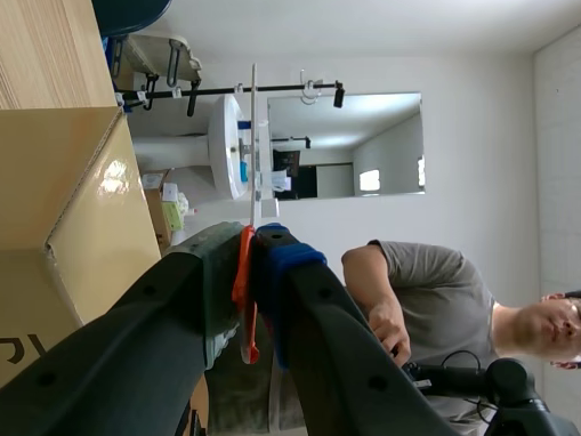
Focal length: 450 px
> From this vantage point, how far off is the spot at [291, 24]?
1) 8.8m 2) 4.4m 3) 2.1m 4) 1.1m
3)
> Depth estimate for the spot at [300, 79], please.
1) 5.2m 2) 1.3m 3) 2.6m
3)
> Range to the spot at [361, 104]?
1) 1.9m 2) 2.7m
2)
